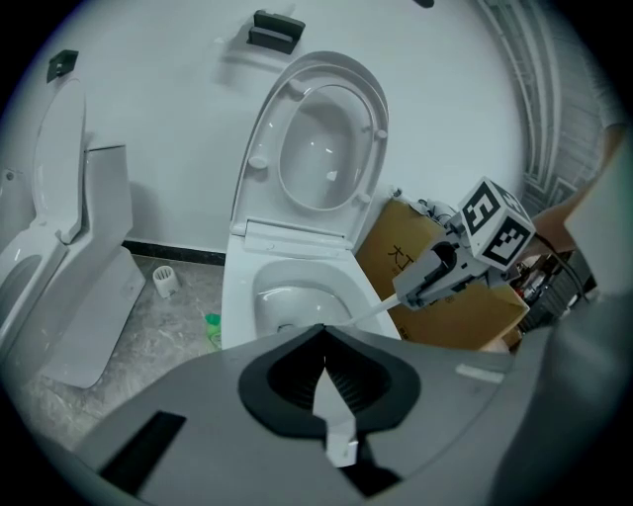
Input: Tell me if the spot at pixel (306, 200) is beyond 20 centimetres from the camera. True or false?
Output: True.
Input: Of the spot at pixel (225, 335) and the spot at pixel (447, 230), which lies nearer to the camera?
Output: Pretty sure it's the spot at pixel (225, 335).
Input: is the camera less than 70 centimetres away from the spot at pixel (294, 177)
True or false?
Output: True.
Input: In terms of depth, which comes first from the camera: the spot at pixel (290, 115) or the spot at pixel (327, 114)?
Output: I'd say the spot at pixel (290, 115).
Input: From the camera, how far is the spot at pixel (283, 301)?
Output: 43.9 centimetres.
Input: Next, the distance between the spot at pixel (294, 177) and the spot at pixel (225, 335).
Output: About 38.5 centimetres.
Input: Distance between the spot at pixel (290, 115) and the spot at pixel (306, 200) please
Output: It's about 22.2 centimetres.
